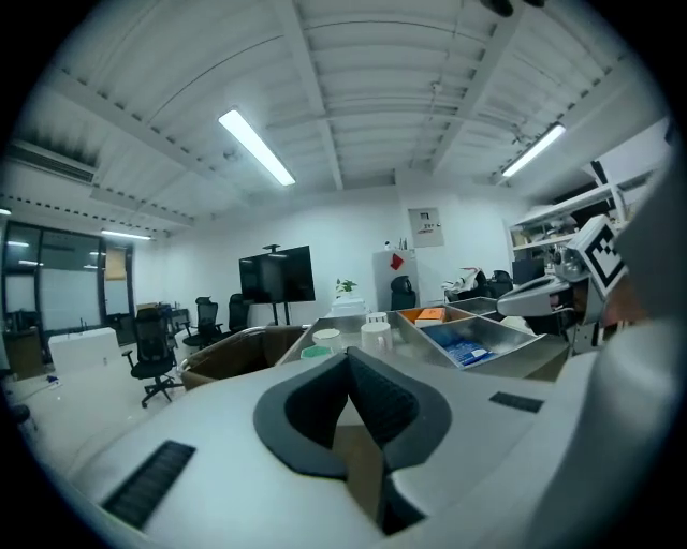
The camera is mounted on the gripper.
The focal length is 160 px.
<question>How far is the cup at column 315, row 351 from me, looking through this camera, in m?</question>
<answer>Somewhere near 0.33 metres.</answer>
<question>Kindly provide the distance between the cup at column 315, row 351 and pixel column 397, row 137. (Unit: m)</question>
<answer>The distance is about 2.40 metres.</answer>
<question>What depth would a depth sensor at the camera report for pixel column 227, row 192, in m?</question>
<answer>2.02 metres from the camera.</answer>
<question>Using depth, how far is pixel column 225, row 144 from pixel column 407, row 159, in m?</question>
<answer>Straight line: 2.46 metres.</answer>
